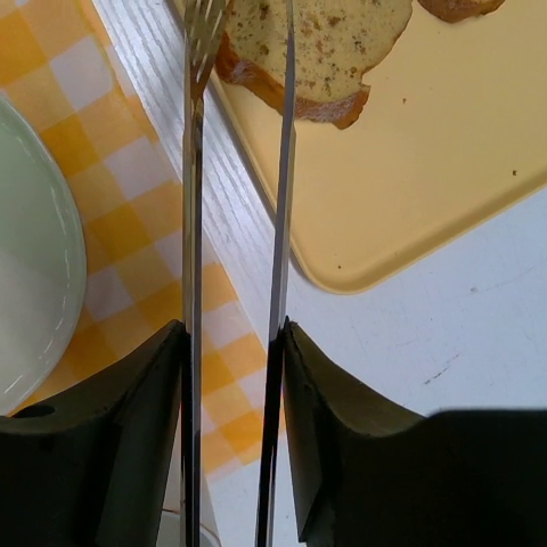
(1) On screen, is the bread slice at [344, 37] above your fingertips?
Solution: Yes
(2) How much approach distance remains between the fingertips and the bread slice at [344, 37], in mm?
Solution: 152 millimeters
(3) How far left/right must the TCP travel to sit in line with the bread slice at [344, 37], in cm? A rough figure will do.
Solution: Right by 5 centimeters
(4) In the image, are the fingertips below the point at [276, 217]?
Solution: Yes
